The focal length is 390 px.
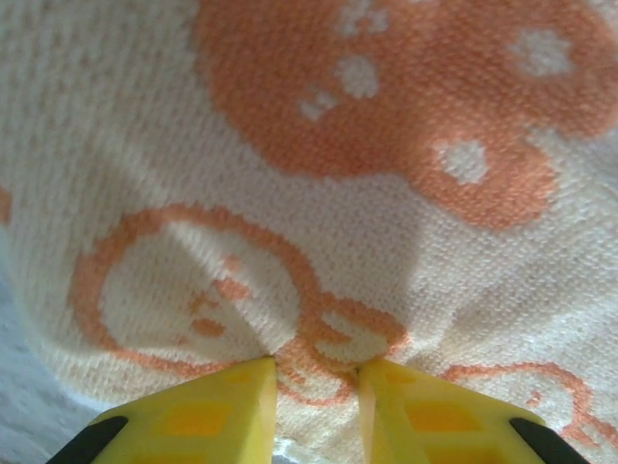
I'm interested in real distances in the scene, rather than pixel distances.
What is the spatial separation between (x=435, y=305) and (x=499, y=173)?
0.032 meters

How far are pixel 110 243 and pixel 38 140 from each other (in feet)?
0.086

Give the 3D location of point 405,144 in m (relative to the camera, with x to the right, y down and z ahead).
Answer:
(0.019, -0.018, 0.079)

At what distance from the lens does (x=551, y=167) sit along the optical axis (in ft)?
0.266

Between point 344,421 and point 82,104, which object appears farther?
point 344,421

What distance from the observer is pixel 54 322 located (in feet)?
0.319

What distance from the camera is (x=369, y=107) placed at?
0.078 meters

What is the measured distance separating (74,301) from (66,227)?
1.9 centimetres

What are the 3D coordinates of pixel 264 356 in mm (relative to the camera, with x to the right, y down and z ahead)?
(-11, 30, 96)

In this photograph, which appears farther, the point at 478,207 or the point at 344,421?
the point at 344,421

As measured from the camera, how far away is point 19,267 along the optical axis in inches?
3.65

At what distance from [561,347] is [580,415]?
2.4cm

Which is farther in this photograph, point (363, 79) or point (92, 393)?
point (92, 393)

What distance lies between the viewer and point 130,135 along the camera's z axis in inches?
3.28

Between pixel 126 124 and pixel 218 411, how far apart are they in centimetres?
6.0

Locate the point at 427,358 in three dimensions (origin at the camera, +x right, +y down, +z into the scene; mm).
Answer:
(29, 30, 94)

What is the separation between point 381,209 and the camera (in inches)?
3.34

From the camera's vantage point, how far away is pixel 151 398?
0.231ft

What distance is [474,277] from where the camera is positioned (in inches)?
3.48

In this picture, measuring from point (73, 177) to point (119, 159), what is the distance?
1.2cm

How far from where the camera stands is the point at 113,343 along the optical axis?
0.099m
